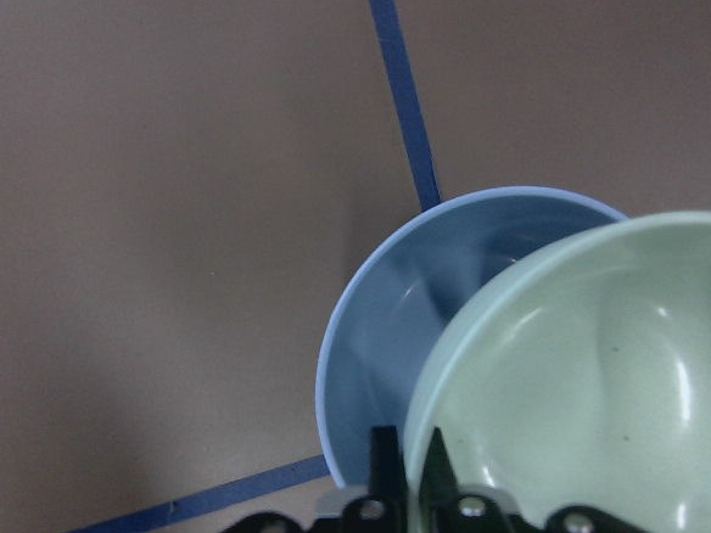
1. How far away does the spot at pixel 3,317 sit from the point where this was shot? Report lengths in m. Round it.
0.23
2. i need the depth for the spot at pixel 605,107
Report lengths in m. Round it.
0.24
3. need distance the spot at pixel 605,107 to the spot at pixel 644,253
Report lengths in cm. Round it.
10
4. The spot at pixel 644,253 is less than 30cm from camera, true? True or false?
true
